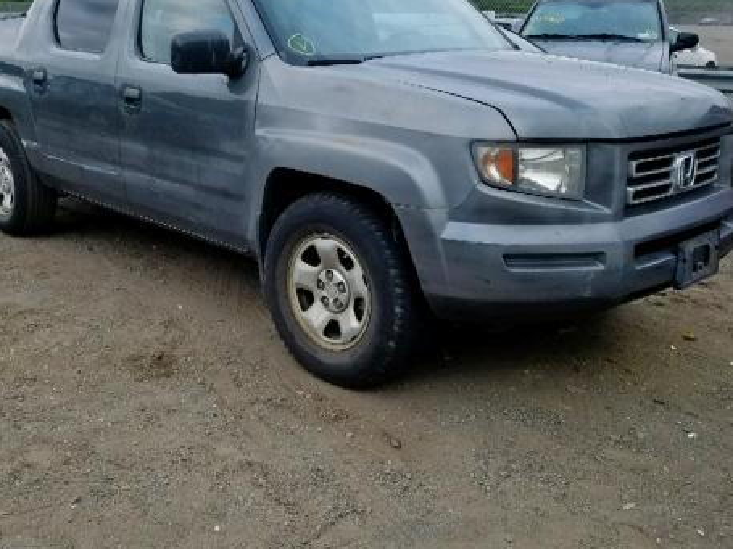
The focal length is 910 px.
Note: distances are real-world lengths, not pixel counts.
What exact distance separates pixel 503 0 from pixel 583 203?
1771cm

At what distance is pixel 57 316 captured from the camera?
15.7 feet

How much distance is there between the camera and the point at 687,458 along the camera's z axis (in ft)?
11.3

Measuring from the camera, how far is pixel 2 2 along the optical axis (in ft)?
113

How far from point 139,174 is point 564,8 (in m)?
7.74

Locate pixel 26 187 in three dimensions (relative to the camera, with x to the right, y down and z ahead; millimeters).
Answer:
(-2243, -573, 5898)

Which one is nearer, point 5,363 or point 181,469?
point 181,469

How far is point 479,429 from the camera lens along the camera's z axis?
11.9ft

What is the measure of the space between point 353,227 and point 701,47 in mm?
19434

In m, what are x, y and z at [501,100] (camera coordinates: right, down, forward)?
(0.49, -0.63, 3.34)

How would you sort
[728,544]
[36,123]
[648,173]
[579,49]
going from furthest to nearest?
[579,49] → [36,123] → [648,173] → [728,544]

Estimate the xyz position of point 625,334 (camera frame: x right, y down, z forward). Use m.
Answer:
(1.27, 0.29, 4.59)

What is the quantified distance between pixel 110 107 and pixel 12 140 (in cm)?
139

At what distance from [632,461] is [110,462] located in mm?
1904

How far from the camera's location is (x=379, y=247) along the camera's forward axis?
3562 mm

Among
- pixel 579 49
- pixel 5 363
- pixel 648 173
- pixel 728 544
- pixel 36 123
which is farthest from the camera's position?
pixel 579 49

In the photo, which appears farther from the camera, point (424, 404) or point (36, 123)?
point (36, 123)

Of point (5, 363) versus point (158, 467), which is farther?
point (5, 363)

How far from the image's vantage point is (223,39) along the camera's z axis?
3843 mm

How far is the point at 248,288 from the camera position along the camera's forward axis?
17.2 ft

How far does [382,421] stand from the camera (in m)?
3.67

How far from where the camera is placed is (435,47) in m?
4.37

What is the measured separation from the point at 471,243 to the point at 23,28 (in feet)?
12.2
